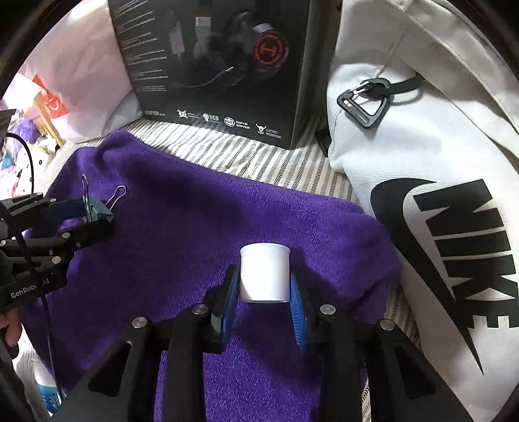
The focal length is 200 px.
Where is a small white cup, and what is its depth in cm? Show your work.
Location: (265, 263)
Opposite edges: (264, 243), (264, 302)
Apparent size = 302 - 243 = 59 px
Actual size ≈ 3.1 cm
Distance from the camera = focal length · actual size / apparent size = 200 · 3.1 / 59 = 10.5 cm
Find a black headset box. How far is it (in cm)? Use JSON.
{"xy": [231, 66], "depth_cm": 12.6}
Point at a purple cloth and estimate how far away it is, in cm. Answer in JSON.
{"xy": [184, 218], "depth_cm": 14.3}
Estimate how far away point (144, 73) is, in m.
0.146
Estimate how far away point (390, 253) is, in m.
0.095
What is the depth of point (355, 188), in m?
0.130
